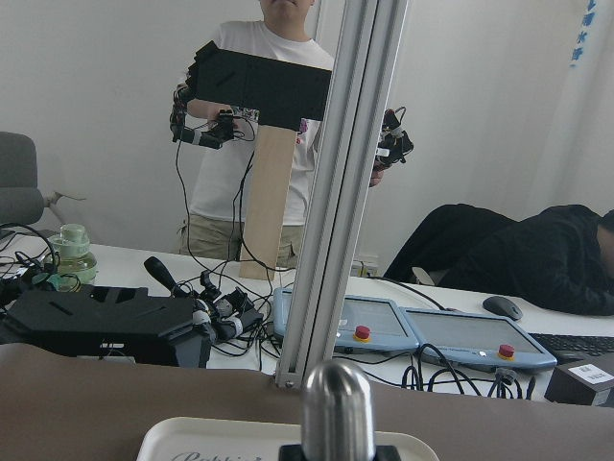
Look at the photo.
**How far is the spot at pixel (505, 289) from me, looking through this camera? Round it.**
5 feet

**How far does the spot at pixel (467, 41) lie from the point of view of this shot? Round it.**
8 feet

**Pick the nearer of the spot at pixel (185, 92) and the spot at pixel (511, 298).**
The spot at pixel (185, 92)

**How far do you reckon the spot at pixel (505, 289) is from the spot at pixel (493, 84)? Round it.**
4 feet

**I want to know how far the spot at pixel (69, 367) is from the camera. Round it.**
2 feet

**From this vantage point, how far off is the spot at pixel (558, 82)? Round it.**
7 feet

